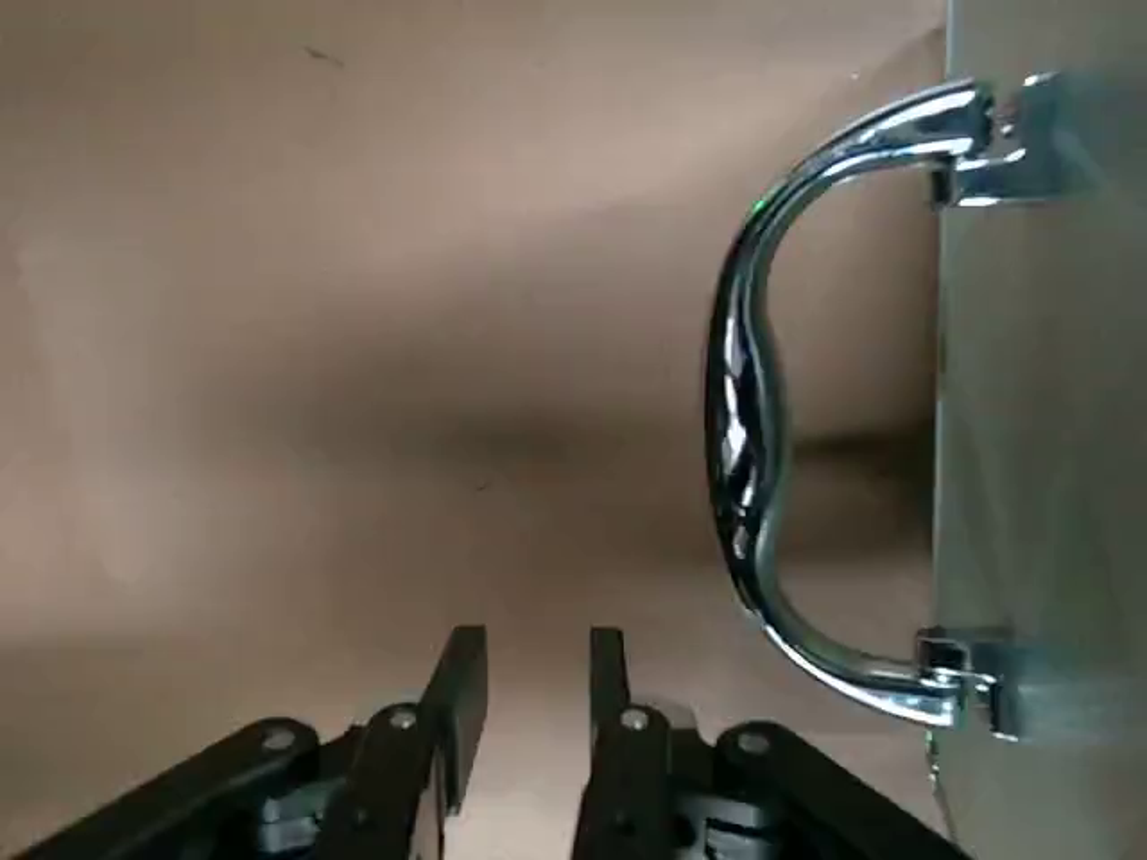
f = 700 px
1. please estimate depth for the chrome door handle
176 millimetres
